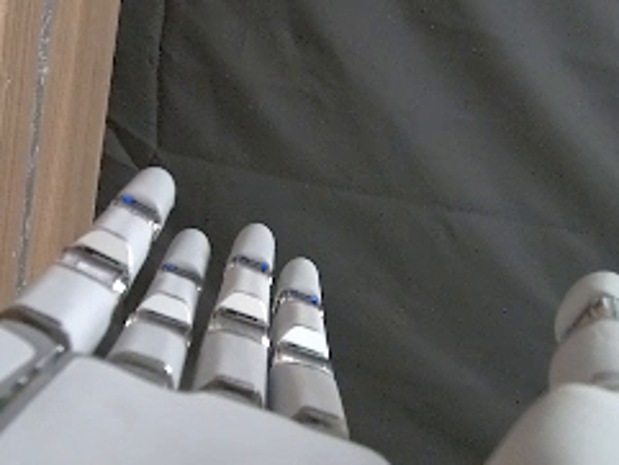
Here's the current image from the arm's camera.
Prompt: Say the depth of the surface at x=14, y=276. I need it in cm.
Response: 40.6

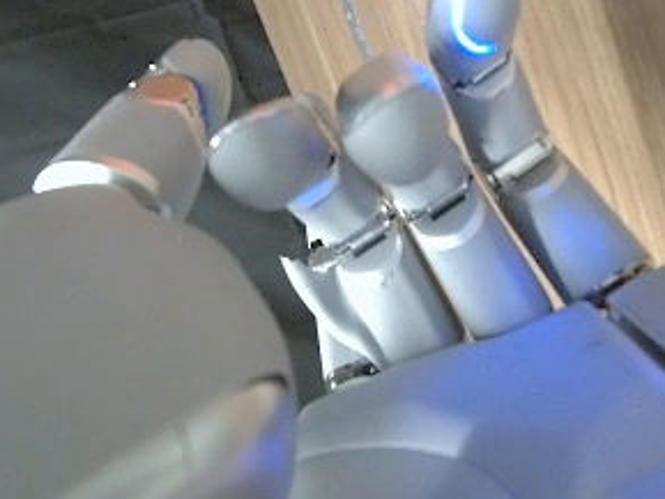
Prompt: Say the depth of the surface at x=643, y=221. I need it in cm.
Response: 20.0

